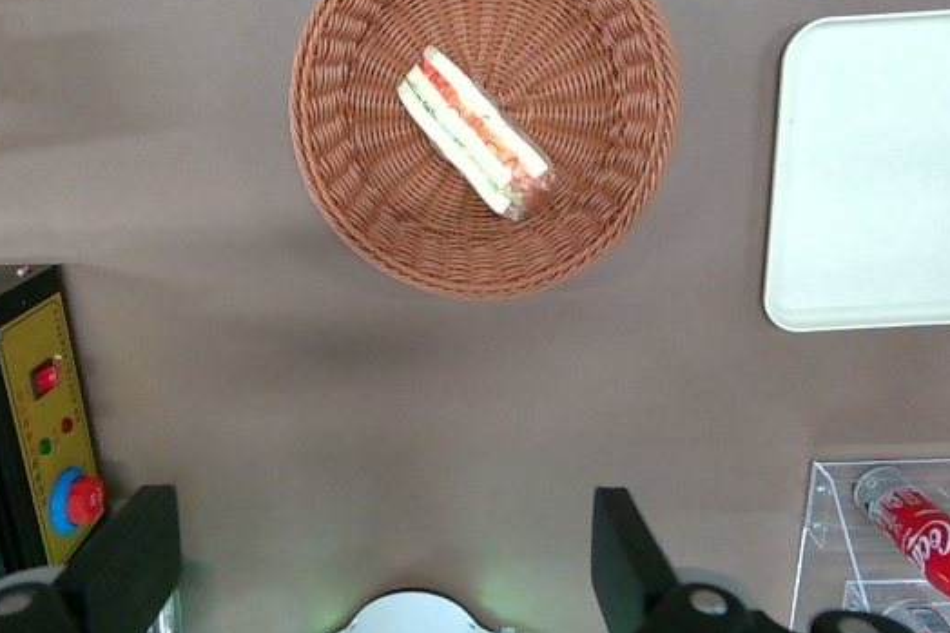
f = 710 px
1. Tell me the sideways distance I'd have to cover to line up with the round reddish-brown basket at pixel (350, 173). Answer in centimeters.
6 cm to the left
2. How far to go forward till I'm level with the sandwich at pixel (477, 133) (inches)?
Around 14 in
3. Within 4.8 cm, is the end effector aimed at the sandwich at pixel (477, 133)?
Nope
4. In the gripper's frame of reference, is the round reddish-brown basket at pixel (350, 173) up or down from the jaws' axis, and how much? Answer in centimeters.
6 cm up
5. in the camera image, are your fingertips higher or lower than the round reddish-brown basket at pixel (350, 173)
Lower
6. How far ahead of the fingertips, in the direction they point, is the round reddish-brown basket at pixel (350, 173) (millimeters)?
Around 430 mm
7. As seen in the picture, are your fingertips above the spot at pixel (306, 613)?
Yep
